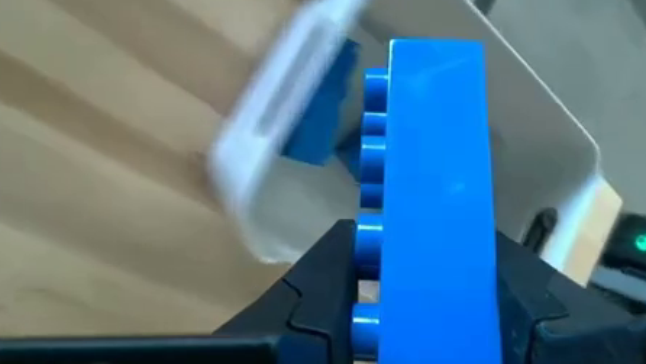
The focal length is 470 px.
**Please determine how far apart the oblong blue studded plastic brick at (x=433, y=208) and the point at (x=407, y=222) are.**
~0.5 cm

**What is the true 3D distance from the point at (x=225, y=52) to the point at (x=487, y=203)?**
~18.9 cm

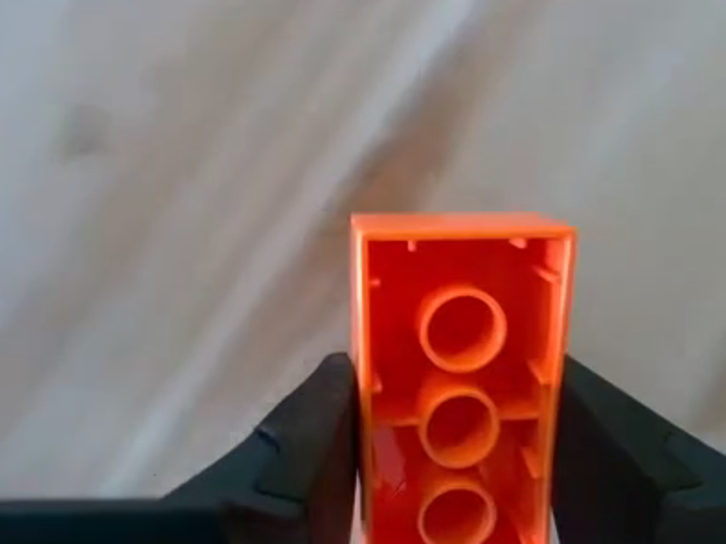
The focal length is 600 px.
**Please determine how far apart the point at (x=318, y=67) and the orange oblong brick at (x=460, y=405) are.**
~8.0 cm

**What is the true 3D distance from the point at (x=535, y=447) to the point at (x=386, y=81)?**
~8.3 cm

